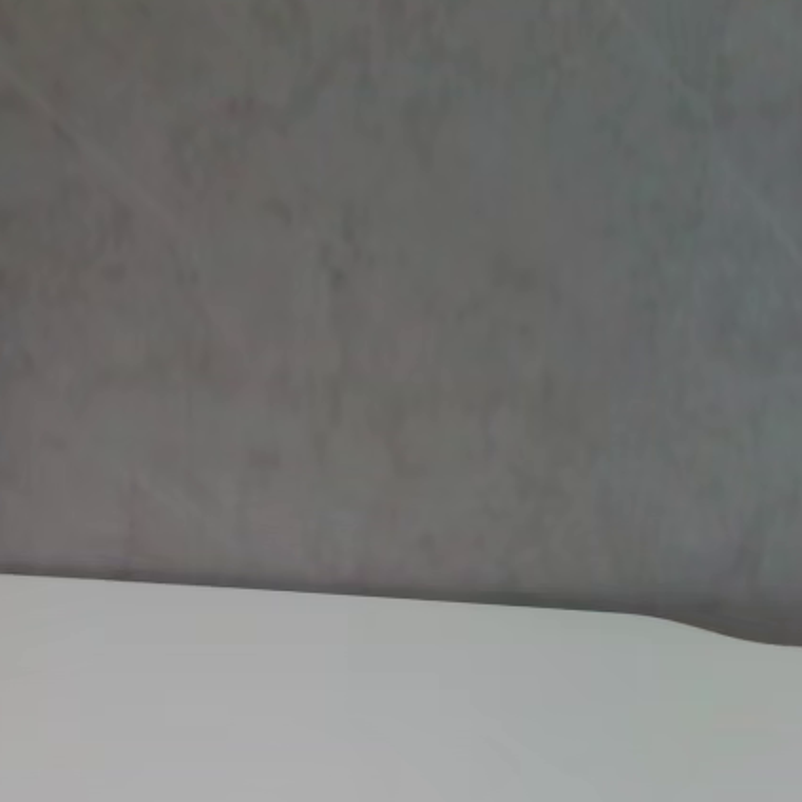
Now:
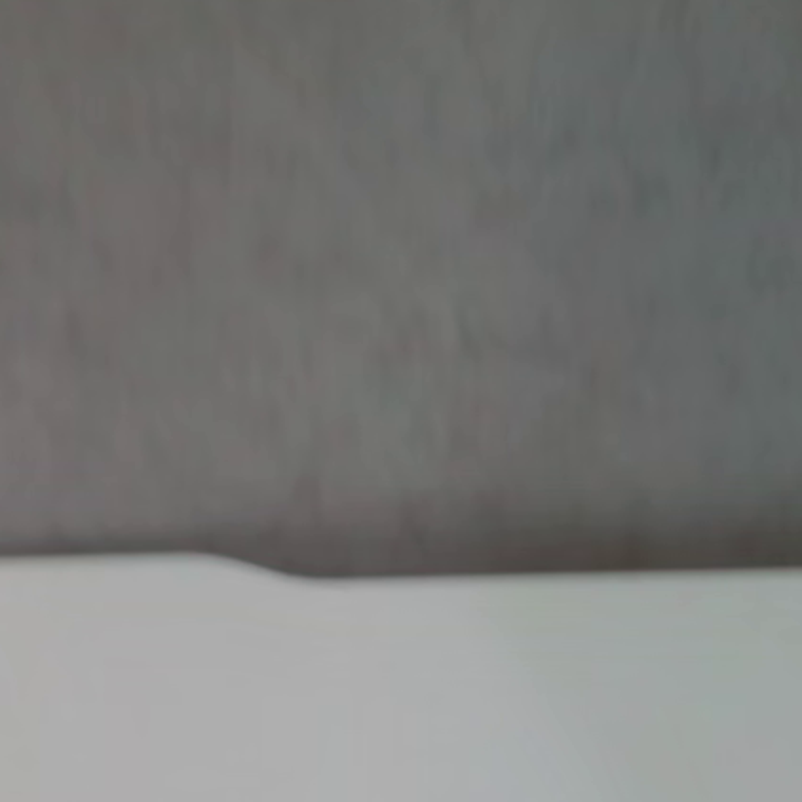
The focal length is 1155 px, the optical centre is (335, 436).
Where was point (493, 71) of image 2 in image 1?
out of view
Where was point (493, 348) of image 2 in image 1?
out of view
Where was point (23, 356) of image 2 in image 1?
[504, 415]
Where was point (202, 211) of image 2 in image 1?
[671, 290]
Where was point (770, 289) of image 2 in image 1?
out of view
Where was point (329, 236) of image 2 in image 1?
[785, 313]
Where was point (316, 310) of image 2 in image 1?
[767, 381]
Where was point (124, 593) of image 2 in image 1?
[580, 633]
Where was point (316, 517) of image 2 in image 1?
[753, 585]
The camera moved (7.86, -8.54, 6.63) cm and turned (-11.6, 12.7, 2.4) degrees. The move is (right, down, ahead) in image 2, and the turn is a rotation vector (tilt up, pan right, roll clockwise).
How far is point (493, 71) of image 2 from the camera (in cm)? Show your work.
Match in image 1: out of view, so can't triangulate
Depth: about 42.5 cm
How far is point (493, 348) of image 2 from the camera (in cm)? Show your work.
Match in image 1: out of view, so can't triangulate
Depth: about 47.8 cm
